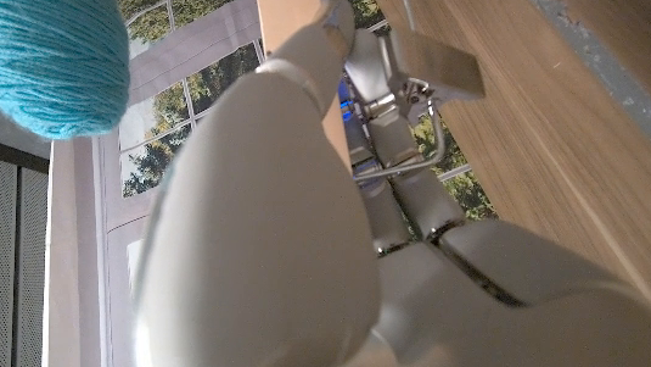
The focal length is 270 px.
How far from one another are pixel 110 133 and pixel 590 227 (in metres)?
0.905

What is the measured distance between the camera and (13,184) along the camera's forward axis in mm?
1090

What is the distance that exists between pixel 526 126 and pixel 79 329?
83.1 cm

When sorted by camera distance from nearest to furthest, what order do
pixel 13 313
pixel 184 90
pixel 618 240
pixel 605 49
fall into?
1. pixel 605 49
2. pixel 618 240
3. pixel 184 90
4. pixel 13 313

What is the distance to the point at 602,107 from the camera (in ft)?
0.806

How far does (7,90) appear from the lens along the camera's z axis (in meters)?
0.172

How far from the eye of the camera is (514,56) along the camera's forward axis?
12.32 inches

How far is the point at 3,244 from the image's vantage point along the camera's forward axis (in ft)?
3.192

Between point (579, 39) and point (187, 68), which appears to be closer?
point (579, 39)

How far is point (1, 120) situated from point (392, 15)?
1.557m

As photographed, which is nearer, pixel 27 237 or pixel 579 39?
pixel 579 39

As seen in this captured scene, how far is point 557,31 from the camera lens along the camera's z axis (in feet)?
0.844

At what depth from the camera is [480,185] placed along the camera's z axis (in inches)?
19.04

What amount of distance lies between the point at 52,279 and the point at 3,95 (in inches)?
22.64

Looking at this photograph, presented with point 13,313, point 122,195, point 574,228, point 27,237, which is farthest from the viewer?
point 27,237

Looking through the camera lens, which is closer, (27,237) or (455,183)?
(455,183)

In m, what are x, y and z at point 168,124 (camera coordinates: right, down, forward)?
(-0.381, -0.129, 0.624)

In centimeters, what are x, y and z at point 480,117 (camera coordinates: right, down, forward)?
(21.7, -8.5, 41.3)

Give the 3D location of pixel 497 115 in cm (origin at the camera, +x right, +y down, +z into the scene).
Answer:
(21.8, -8.0, 37.5)

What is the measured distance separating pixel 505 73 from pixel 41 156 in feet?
6.114

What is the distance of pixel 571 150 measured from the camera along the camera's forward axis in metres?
0.289

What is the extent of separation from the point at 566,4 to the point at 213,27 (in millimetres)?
698

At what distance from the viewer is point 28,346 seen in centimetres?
91.5
